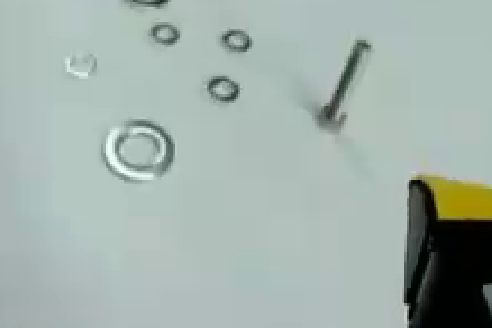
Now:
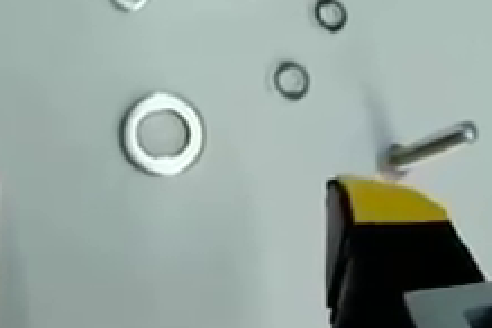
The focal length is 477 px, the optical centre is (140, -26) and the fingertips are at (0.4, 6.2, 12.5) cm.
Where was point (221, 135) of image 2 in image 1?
[184, 140]
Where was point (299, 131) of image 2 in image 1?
[243, 121]
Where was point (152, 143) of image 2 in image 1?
[133, 158]
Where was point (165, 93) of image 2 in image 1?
[129, 123]
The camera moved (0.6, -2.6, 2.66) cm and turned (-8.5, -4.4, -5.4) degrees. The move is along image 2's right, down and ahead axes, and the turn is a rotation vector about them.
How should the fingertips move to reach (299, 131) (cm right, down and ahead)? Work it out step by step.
Match in image 1: (243, 121)
Lens distortion: large, but it mostly cancels out here
Corrected for the turn = (243, 121) rotated by (8.5, 4.4, 5.4) degrees = (267, 59)
Disparity in y = 59 - 131 = -72 px
Pixels from centre = 59 - (-26) = 85 px
Depth = (focal length · move down - pixels from centre · move ahead) / disparity = (477 · (-2.6) - 85 · 2.66) / (-72) = (-1240.2 - 226.1) / (-72) = -1466.3 / (-72) = 20.4 cm
Right of the camera ≈ 7.4 cm
Down from the camera ≈ 7.3 cm
From the fingertips = (right, down, depth) - fingertips = (7.4, 7.3, 20.4) - (0.4, 6.2, 12.5) = (7.0, 1.1, 7.9) cm
Would the fingertips close on that exact spot? no
